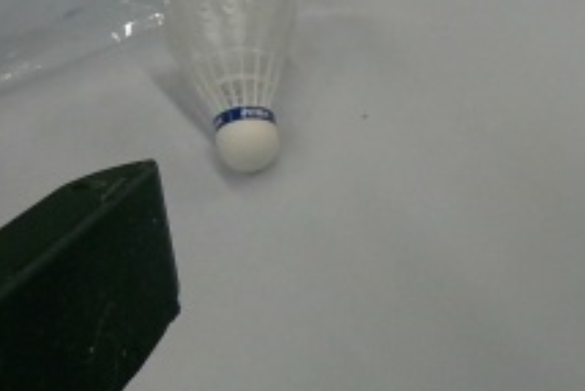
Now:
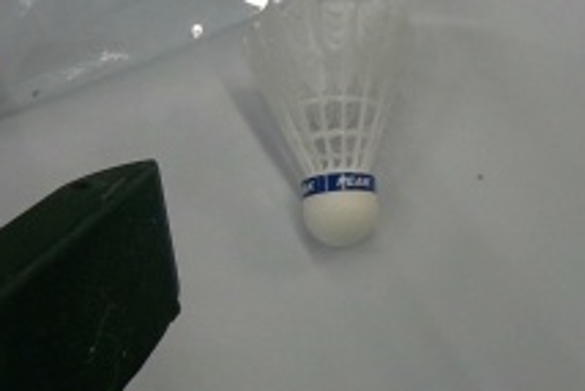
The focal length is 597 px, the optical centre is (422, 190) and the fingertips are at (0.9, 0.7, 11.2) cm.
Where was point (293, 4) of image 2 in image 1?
out of view
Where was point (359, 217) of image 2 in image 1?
[261, 142]
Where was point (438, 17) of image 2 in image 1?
[323, 10]
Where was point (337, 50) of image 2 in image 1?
[231, 12]
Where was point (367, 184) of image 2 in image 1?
[267, 116]
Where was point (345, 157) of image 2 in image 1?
[246, 96]
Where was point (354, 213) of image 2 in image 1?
[257, 138]
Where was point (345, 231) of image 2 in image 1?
[251, 154]
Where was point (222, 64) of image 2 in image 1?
[144, 57]
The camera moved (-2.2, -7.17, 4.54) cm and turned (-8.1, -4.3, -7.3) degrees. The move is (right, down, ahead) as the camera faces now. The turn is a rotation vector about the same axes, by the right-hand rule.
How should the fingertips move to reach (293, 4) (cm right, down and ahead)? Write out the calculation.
In image 1: out of view, so can't triangulate
Depth by eye ≈ 19.6 cm
Right of the camera = (x - centre x) · depth / focal length = (293 - 422) · 19.6 / 597 = -4.2 cm
Down from the camera = (y - centre y) · depth / focal length = (4 - 190) · 19.6 / 597 = -6.1 cm
From the fingertips = (right, down, depth) - fingertips = (-4.2, -6.1, 19.6) - (0.9, 0.7, 11.2) = (-5.1, -6.8, 8.4) cm
Would closing now pinch that exact spot? no
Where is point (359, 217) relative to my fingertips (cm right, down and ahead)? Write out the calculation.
In image 1: (261, 142)
Lens distortion: small
Corrected for the turn = (261, 142) rotated by (8.1, 4.3, 7.3) degrees = (318, 40)
Shift in y = 40 - 217 = -177 px
Pixels from centre = 40 - 190 = -150 px
Depth = (focal length · move down - pixels from centre · move ahead) / shift = (597 · (-7.17) - (-150) · 4.54) / (-177) = (-4280.49 - (-681)) / (-177) = -3599.49 / (-177) = 20.3 cm
Right of the camera = (x - centre x) · depth / focal length = (359 - 422) · 20.3 / 597 = -2.1 cm
Down from the camera = (y - centre y) · depth / focal length = (217 - 190) · 20.3 / 597 = 0.9 cm
From the fingertips = (right, down, depth) - fingertips = (-2.1, 0.9, 20.3) - (0.9, 0.7, 11.2) = (-3.0, 0.2, 9.1) cm
Would closing now pinch that exact spot? no
